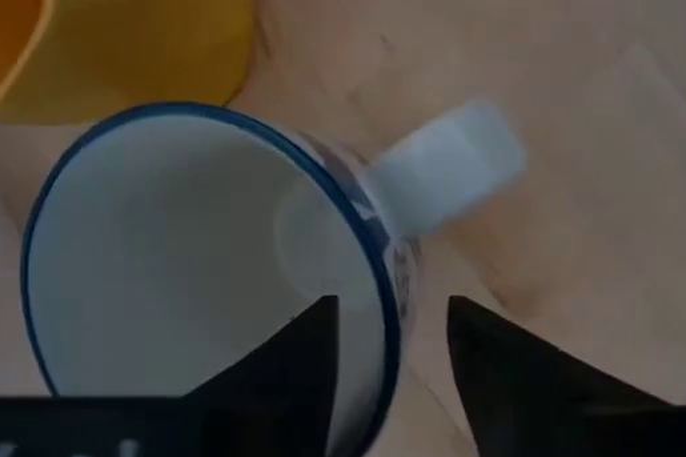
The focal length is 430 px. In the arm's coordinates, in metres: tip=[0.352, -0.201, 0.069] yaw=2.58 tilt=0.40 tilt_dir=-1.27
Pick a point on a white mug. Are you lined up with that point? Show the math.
White mug: pixel (140, 267)
Going straight down, the gripper lands at: (438, 275)
Gap right in the image ≈ -0.068 m
Gap up in the image ≈ 0.012 m
Image right, in the arm's axes = (cos(yaw), sin(yaw)) = (cos(2.58), sin(2.58)) = (-0.846, 0.533)
Image up, in the arm's axes = (-sin(yaw), cos(yaw)) = (-0.533, -0.846)
Move = gap right * image right + gap up * image up = -0.068 * (-0.846, 0.533) + 0.012 * (-0.533, -0.846) = (0.051, -0.046) m
Target = tip + move = (0.352, -0.201) + (0.051, -0.046) = (0.403, -0.247) m
Length of the move = sqrt(0.051^2 + (-0.046)^2) = 0.069 m
Lined up (within 0.02 m)? 0.069 >= 0.02, so no
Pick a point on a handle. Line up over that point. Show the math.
Handle: pixel (457, 160)
Going straight down, the gripper lands at: (438, 275)
Gap right in the image ≈ 0.016 m
Gap up in the image ≈ 0.037 m
Image right, in the arm's axes = (cos(yaw), sin(yaw)) = (cos(2.58), sin(2.58)) = (-0.846, 0.533)
Image up, in the arm's axes = (-sin(yaw), cos(yaw)) = (-0.533, -0.846)
Move = gap right * image right + gap up * image up = 0.016 * (-0.846, 0.533) + 0.037 * (-0.533, -0.846) = (-0.033, -0.023) m
Target = tip + move = (0.352, -0.201) + (-0.033, -0.023) = (0.319, -0.224) m
Length of the move = sqrt((-0.033)^2 + (-0.023)^2) = 0.040 m
Lined up before moving (within 0.02 m)? 0.040 >= 0.02, so no
